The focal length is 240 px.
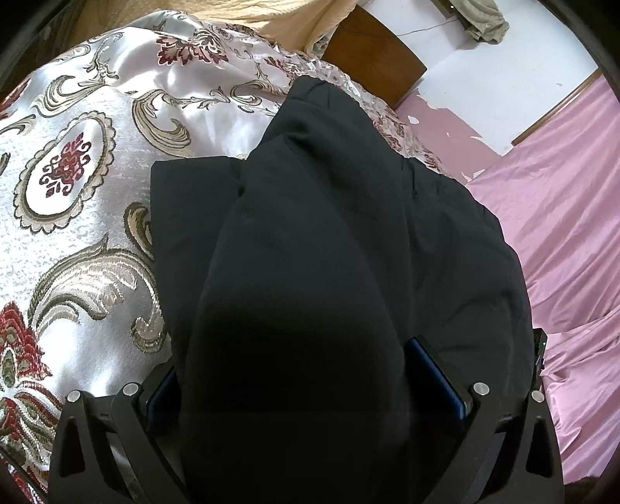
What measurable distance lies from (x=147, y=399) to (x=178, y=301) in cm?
4.0

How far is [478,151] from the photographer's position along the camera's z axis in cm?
91.6

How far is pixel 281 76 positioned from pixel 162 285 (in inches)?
16.98

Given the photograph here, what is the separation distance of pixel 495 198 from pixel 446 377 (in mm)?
1009

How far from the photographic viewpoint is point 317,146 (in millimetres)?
116

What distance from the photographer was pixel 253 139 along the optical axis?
0.611 ft

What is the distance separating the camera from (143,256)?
8.3 cm

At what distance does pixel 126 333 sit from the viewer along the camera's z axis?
66mm

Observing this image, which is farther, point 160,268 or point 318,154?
point 318,154

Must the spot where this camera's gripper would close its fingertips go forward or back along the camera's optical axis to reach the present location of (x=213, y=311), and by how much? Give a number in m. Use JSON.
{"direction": "back", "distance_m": 0.064}

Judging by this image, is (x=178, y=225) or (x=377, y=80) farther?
(x=377, y=80)

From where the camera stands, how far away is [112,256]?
7.2cm

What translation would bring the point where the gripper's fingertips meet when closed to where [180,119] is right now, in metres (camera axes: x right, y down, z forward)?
(-0.092, -0.145, 0.003)

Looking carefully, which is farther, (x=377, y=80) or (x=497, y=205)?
(x=377, y=80)

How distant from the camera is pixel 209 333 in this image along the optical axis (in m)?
0.064

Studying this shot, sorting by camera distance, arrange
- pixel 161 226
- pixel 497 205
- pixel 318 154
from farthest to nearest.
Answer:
pixel 497 205 → pixel 318 154 → pixel 161 226

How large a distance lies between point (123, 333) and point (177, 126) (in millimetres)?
139

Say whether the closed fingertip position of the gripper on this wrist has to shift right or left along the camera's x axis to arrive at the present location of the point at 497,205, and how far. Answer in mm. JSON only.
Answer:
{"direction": "right", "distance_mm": 768}

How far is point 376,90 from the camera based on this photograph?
1.216 metres

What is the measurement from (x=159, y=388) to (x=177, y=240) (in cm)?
6.0

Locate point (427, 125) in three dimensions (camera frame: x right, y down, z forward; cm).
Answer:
(78.3, -92.8, 118.7)

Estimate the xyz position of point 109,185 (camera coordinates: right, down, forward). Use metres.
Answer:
(-0.092, -0.039, 0.078)

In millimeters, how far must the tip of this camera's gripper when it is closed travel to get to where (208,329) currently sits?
74

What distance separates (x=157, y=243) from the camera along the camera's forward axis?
0.087m

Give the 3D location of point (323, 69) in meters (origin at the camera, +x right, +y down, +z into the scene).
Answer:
(0.087, -0.967, 0.857)

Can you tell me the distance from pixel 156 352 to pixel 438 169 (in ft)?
3.482

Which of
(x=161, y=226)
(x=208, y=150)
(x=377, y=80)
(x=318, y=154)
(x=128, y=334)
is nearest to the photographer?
(x=128, y=334)
